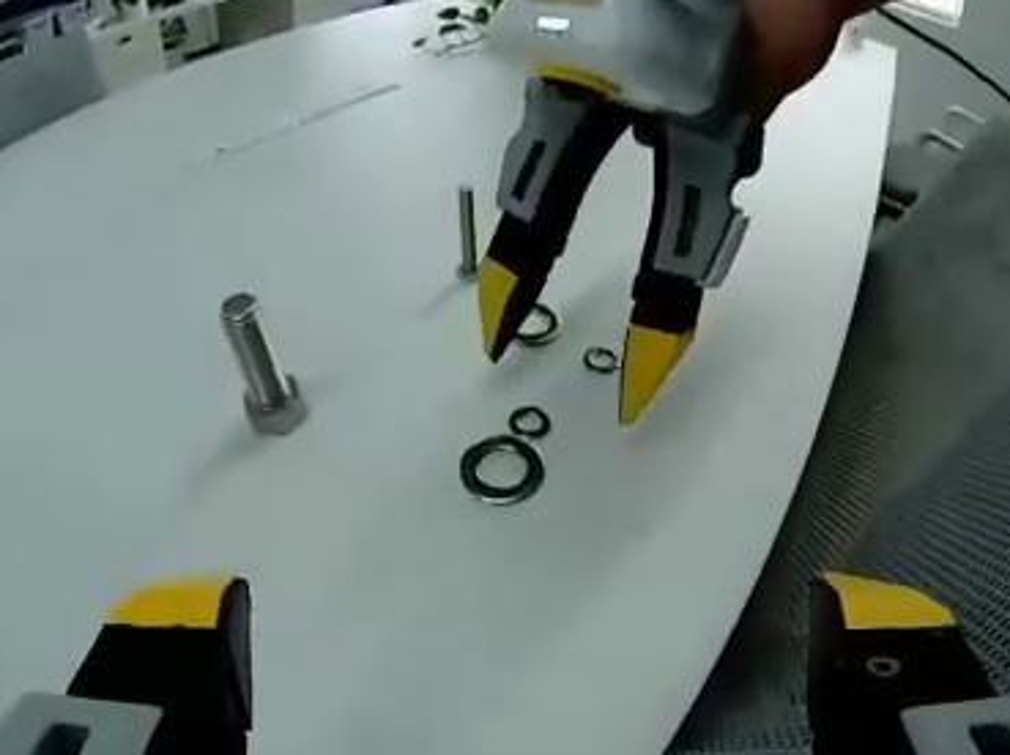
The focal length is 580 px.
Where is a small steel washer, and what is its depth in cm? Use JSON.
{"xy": [485, 447], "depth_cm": 25.6}
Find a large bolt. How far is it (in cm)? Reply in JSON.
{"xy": [272, 392], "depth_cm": 25.0}
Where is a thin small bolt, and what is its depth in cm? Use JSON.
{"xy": [466, 198], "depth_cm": 32.7}
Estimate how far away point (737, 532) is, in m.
0.222
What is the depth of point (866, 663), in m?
0.070
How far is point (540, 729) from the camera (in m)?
0.162
